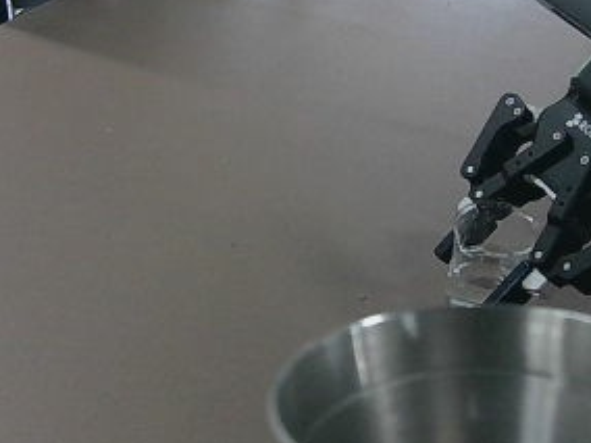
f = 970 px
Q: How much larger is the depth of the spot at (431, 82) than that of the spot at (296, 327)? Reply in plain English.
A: Close to 279 mm.
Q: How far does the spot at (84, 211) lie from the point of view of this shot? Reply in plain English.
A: It's 656 mm away.
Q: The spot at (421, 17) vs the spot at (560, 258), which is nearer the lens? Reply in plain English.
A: That would be the spot at (560, 258).
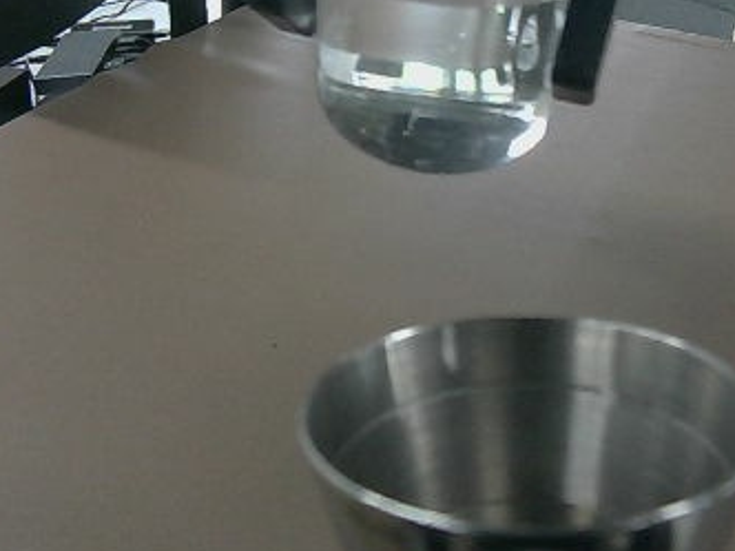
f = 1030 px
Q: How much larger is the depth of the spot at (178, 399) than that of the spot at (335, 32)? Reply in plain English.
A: Close to 399 mm.
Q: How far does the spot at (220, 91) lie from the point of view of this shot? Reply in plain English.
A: It's 961 mm away.
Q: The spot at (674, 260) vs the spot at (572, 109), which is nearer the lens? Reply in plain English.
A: That would be the spot at (674, 260).
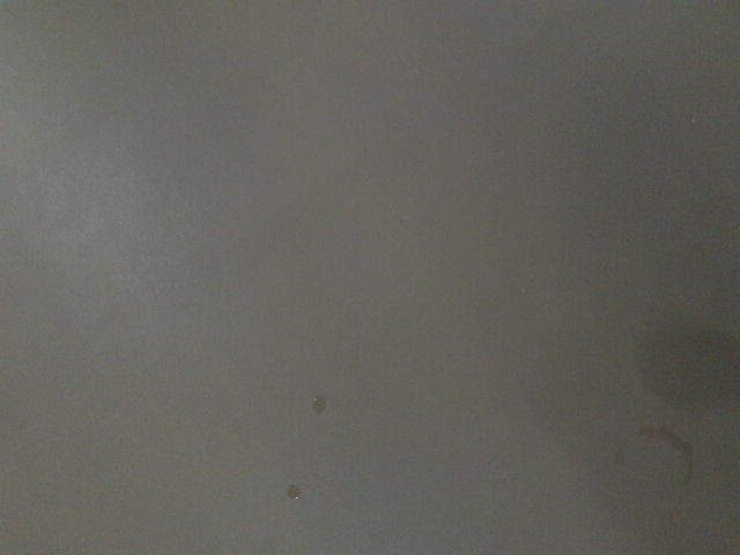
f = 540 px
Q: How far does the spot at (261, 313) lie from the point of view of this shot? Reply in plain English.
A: It's 400 mm away.
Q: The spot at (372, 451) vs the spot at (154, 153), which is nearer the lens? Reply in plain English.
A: That would be the spot at (372, 451).
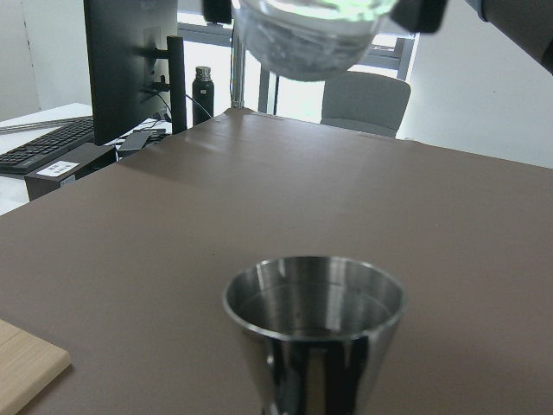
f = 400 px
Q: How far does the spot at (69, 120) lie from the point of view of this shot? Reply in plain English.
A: It's 1362 mm away.
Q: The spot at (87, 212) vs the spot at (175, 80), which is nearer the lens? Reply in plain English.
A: That would be the spot at (87, 212).
